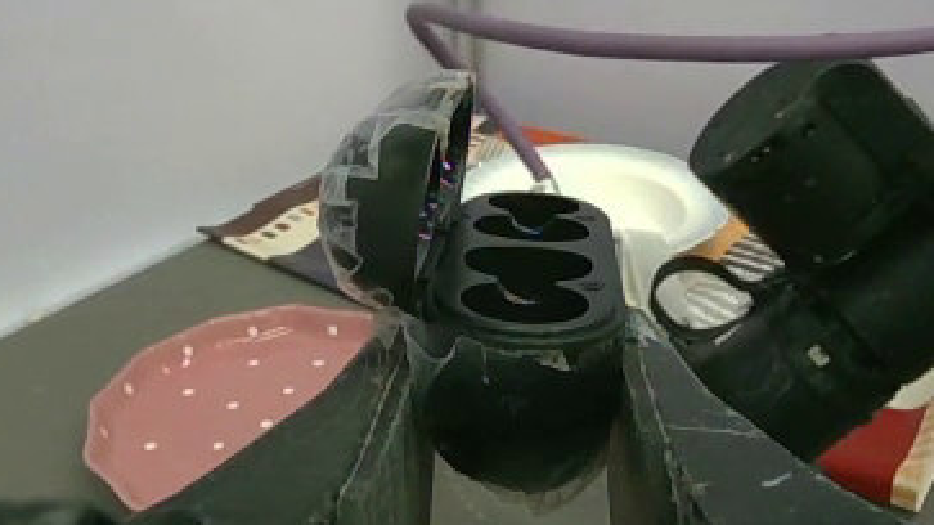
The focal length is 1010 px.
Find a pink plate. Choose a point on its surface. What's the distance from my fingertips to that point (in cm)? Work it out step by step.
Where the fingertips would meet: pixel (521, 334), depth ≈ 14.9 cm
Pink plate: pixel (196, 397), depth ≈ 59.7 cm
Ahead = object depth − fingertip depth = 59.7 − 14.9 = 44.8 cm
Right of the fingertips ≈ -19.0 cm
Down from the fingertips ≈ 9.5 cm
Total distance = √(ahead² + right² + down²) = √(44.8² + (-19.0)² + 9.5²) = 49.6 cm
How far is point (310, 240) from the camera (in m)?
0.787
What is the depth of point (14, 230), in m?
0.692
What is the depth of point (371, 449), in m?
0.093
